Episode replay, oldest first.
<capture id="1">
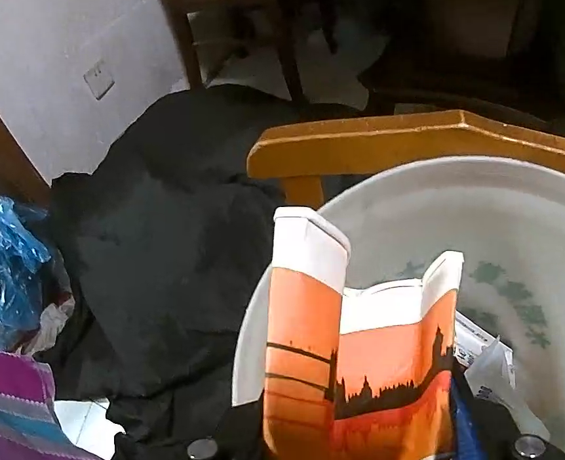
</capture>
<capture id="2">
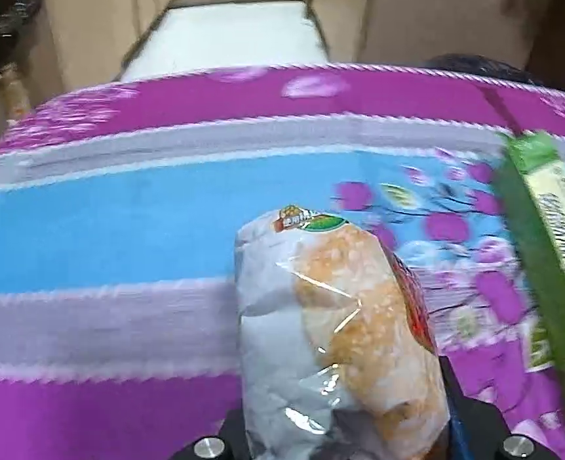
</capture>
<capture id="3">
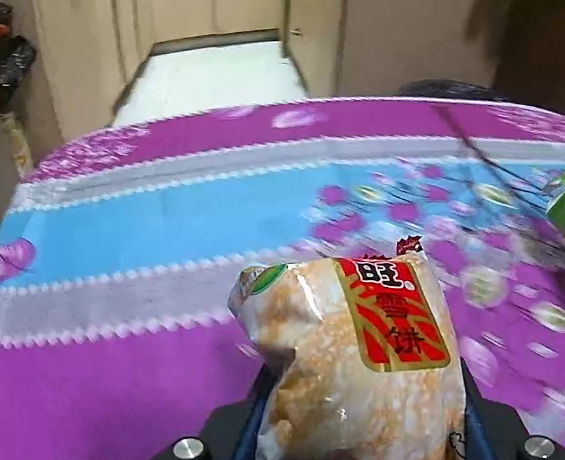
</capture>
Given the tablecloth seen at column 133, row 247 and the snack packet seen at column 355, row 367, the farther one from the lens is the tablecloth.
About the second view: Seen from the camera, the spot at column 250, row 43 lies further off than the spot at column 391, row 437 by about 63.8 inches.
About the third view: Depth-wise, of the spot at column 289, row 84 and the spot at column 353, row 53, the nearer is the spot at column 353, row 53.
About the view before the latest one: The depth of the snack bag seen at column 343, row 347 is 3.5 inches.
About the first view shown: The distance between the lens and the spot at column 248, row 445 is 3.1 inches.
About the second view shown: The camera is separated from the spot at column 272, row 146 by 9.2 inches.
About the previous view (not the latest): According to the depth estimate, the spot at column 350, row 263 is 4.1 inches from the camera.
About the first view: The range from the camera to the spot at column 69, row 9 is 35.3 inches.
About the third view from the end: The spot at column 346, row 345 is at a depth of 5.1 inches.
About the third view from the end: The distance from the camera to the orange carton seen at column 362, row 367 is 4.8 inches.
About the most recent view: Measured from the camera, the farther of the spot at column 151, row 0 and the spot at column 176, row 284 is the spot at column 151, row 0.
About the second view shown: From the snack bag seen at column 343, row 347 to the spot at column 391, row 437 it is 0.9 inches.
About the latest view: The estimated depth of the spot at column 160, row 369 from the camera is 7.1 inches.
